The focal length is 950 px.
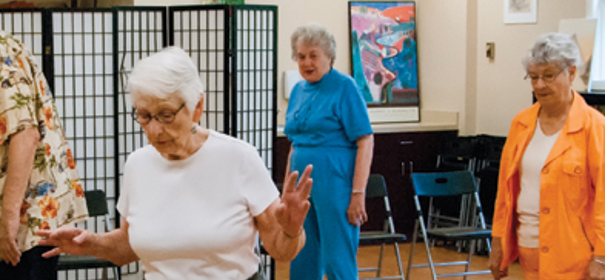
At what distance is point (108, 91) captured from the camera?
6.15 metres

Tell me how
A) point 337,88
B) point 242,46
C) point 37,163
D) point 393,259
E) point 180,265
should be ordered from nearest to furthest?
point 180,265
point 37,163
point 337,88
point 242,46
point 393,259

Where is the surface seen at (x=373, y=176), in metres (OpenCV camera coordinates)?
(0.48, 0.25, 6.53)

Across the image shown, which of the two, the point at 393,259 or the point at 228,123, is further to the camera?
the point at 393,259

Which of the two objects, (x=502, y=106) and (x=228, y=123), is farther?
(x=502, y=106)

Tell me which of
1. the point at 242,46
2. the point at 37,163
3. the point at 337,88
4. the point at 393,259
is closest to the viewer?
the point at 37,163

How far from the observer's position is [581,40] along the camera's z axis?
7543 mm

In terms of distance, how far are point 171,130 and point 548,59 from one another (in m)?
1.52

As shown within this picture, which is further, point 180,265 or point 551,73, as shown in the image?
point 551,73

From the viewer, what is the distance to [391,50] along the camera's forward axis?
9.27m

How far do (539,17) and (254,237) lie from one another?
6.19 m

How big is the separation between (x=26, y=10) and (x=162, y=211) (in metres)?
4.03

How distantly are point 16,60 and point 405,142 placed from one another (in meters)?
5.84

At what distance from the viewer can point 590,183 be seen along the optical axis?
3213 mm

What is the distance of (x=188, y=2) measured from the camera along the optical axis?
335 inches

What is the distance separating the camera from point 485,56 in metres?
8.66

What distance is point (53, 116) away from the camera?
10.7 ft

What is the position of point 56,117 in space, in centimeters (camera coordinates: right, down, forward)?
(-86, -8, 331)

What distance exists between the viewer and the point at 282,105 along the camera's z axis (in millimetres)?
8807

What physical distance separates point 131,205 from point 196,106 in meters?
0.30

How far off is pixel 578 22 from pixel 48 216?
17.9 ft

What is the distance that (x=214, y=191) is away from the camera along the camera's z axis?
2294 mm

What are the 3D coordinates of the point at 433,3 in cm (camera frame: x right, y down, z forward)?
(124, -130, 924)
